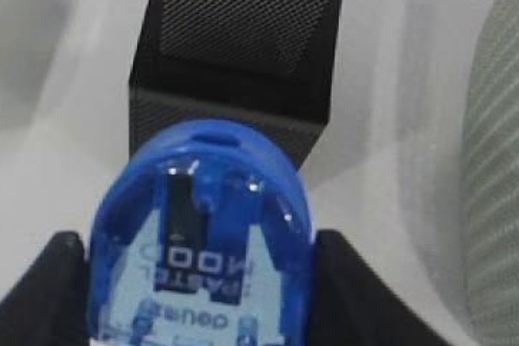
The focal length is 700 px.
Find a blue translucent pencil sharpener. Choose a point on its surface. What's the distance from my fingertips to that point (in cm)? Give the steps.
Where the fingertips would meet: pixel (191, 249), depth: about 12.1 cm
Blue translucent pencil sharpener: pixel (203, 236), depth: about 10.9 cm
Ahead = object depth - fingertip depth = 10.9 - 12.1 = -1.2 cm
Right of the fingertips: about 0.2 cm
Down from the fingertips: about -0.5 cm
Distance = sqrt(ahead^2 + right^2 + down^2) = sqrt((-1.2)^2 + 0.2^2 + (-0.5)^2) = 1.3 cm
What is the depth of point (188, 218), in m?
0.109
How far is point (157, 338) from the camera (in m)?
0.114
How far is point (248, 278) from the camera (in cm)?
10.9
